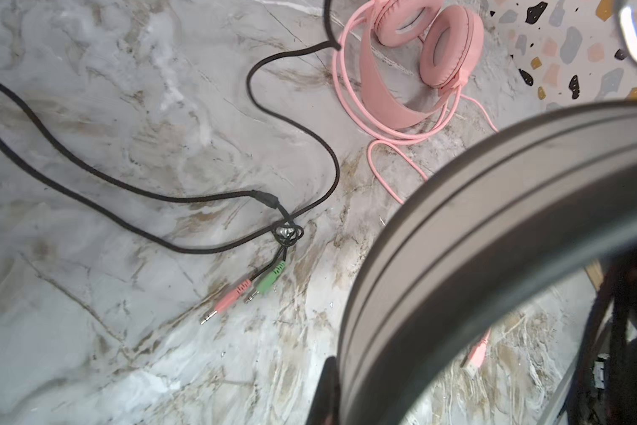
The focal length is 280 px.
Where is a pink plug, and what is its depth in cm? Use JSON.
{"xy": [233, 294], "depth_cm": 24.9}
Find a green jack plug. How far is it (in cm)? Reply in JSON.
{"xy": [269, 279], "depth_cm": 26.7}
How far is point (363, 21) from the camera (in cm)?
38.3
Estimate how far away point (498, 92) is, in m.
0.548
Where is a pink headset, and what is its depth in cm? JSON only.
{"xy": [401, 12], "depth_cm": 36.7}
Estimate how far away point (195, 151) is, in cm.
27.2
